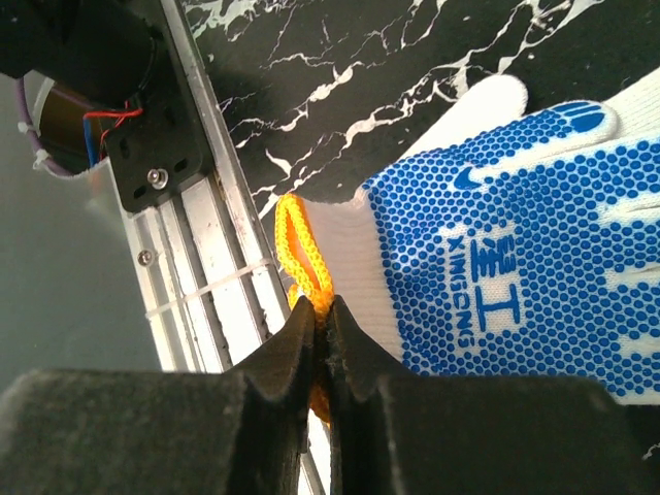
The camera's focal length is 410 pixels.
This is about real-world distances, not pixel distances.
What's the length of the vector from the point at (x=46, y=120) to the point at (x=416, y=161)? Answer: 30.1 centimetres
Camera-to-point at (x=416, y=161) range? Answer: That's 17.8 centimetres.
Which is the far one, the point at (x=520, y=206) or the point at (x=105, y=133)? Answer: The farther one is the point at (x=105, y=133).
Please compute the straight-line distance between the point at (x=133, y=229) and the point at (x=105, y=133). Answer: About 7.1 centimetres apart.
Tell me which of the point at (x=235, y=358) and the point at (x=600, y=353) sits nearer to the lens. Answer: Looks like the point at (x=600, y=353).
Need depth of the point at (x=133, y=229) from the camera. Answer: Estimated at 26.7 centimetres.
